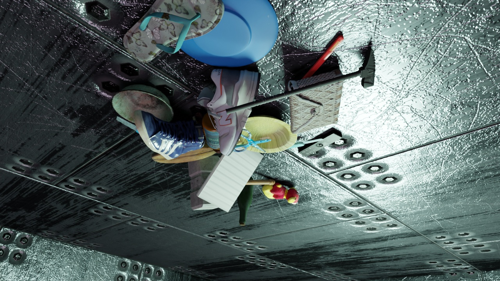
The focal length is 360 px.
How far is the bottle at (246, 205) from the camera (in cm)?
126.4
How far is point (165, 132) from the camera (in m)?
0.870
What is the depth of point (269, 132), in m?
0.970
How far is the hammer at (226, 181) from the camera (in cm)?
120.8
